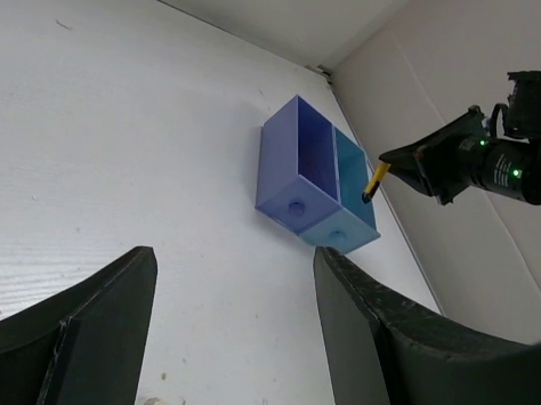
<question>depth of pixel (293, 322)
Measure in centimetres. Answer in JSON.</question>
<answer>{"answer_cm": 48.7}</answer>
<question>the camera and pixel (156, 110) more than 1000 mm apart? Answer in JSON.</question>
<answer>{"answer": false}</answer>
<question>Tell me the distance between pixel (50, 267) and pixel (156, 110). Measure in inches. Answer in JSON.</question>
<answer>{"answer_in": 9.3}</answer>
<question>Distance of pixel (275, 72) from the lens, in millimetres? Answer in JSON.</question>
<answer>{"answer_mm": 780}</answer>
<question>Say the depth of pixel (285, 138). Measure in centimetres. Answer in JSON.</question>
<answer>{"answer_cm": 56.5}</answer>
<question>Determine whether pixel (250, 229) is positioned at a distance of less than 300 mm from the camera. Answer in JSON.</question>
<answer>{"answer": false}</answer>
